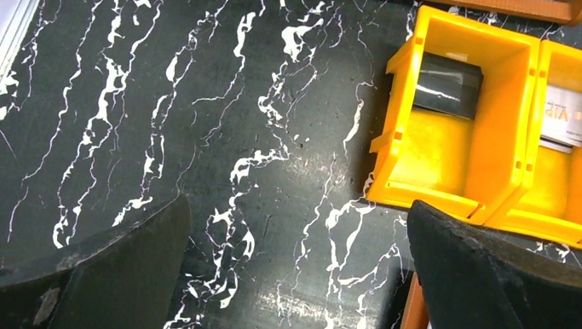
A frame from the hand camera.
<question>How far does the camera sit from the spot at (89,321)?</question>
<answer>About 8.1cm.</answer>
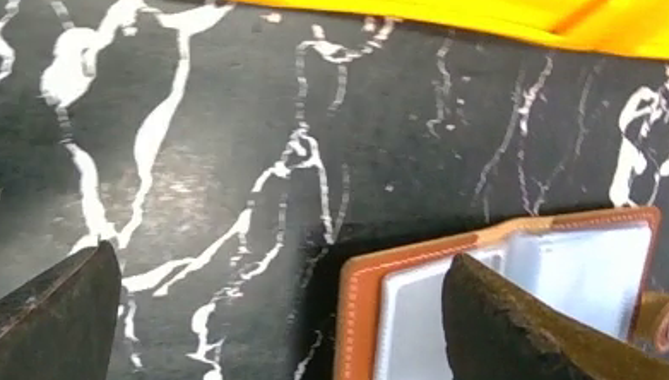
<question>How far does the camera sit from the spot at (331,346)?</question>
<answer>About 25.3cm.</answer>
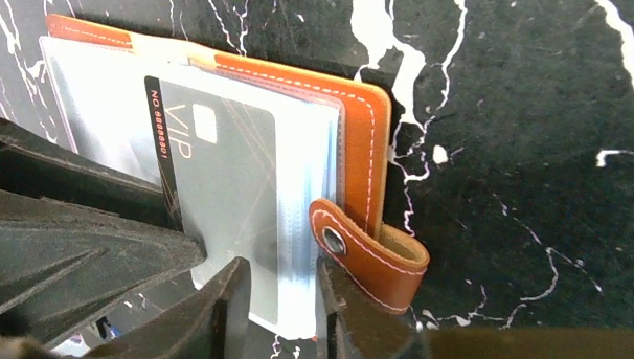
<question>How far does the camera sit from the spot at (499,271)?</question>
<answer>About 11.8cm.</answer>
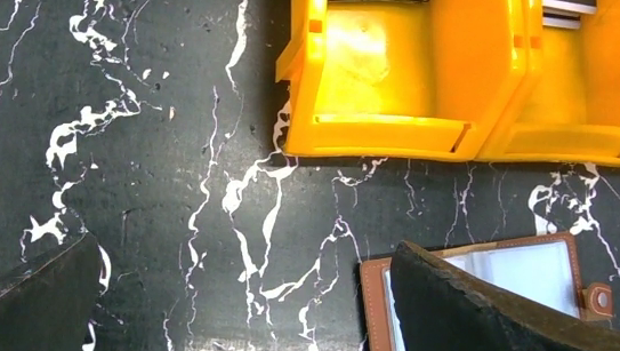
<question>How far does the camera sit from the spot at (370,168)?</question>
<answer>About 33.2cm.</answer>
